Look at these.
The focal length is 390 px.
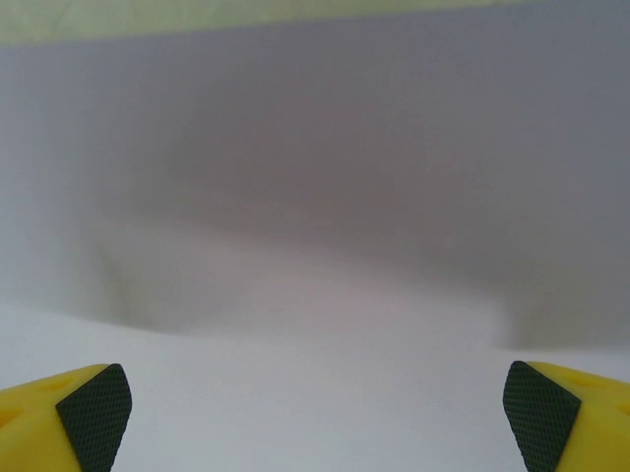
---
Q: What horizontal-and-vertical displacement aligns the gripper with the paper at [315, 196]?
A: 0.0 cm left; 4.1 cm up
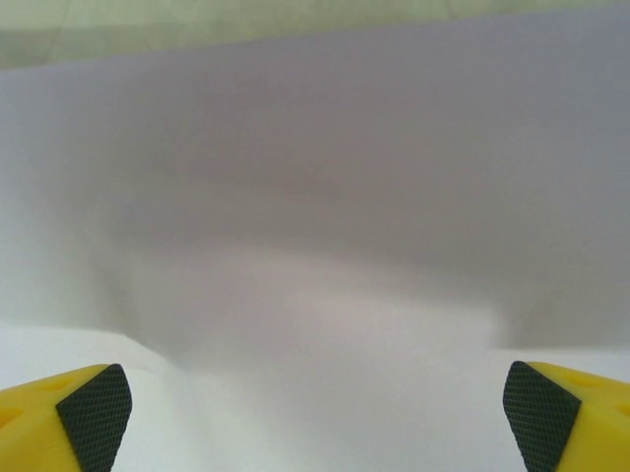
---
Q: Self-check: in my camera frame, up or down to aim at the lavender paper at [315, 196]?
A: up
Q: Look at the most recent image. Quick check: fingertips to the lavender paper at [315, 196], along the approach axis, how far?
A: approximately 1.7 cm
